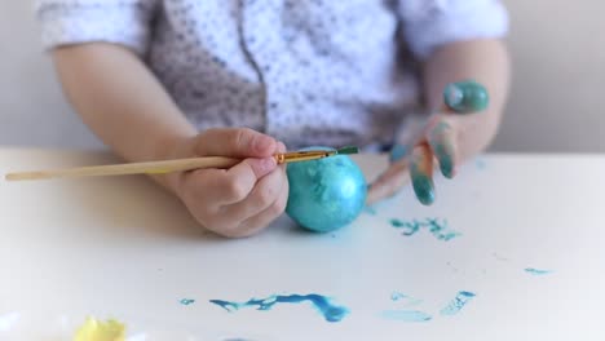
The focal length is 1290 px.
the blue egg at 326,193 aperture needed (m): 0.046
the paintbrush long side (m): 0.182
